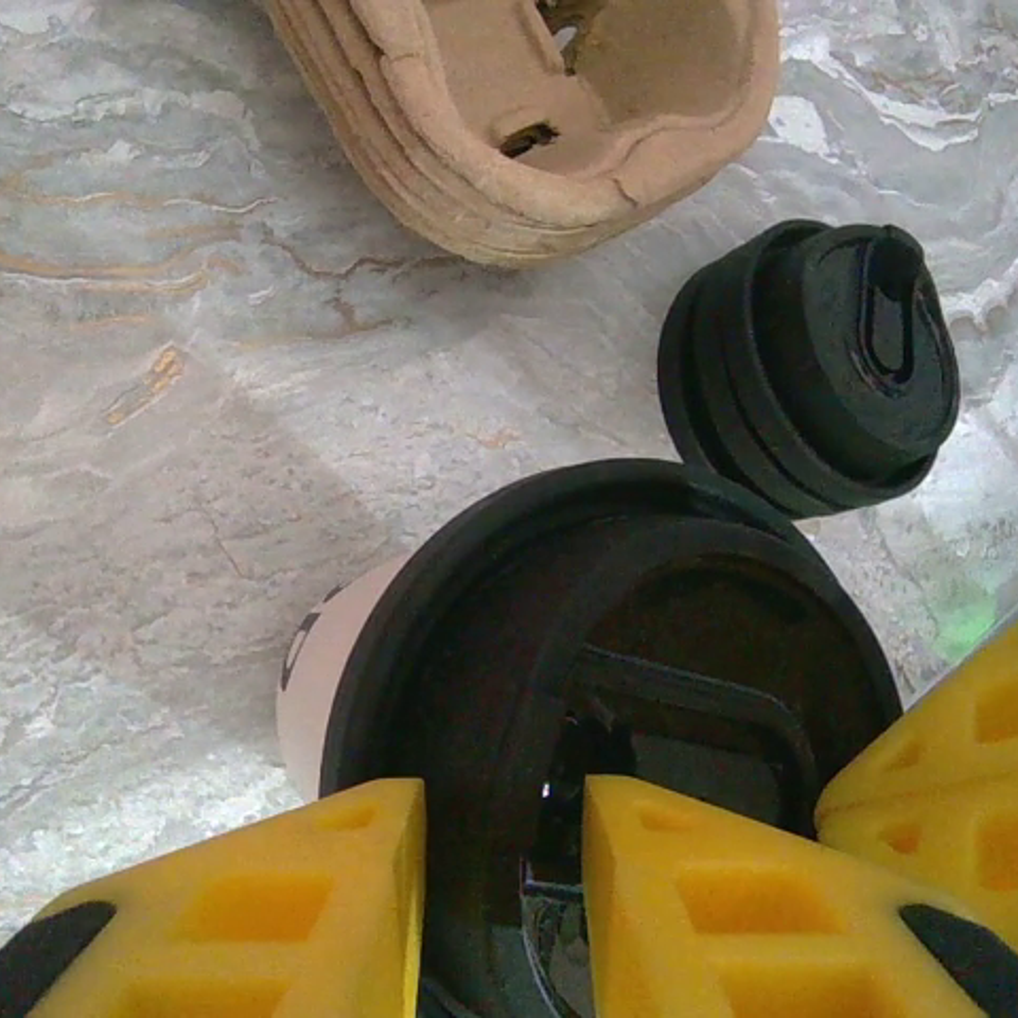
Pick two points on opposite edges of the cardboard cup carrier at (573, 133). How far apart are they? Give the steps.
Physical size ≈ 9.5 cm
Opposite edges: (334, 133), (760, 133)
Size in the image = 760 - 334 = 426 px
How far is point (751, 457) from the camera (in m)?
0.238
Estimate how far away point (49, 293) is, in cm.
18.6
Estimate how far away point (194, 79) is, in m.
0.204
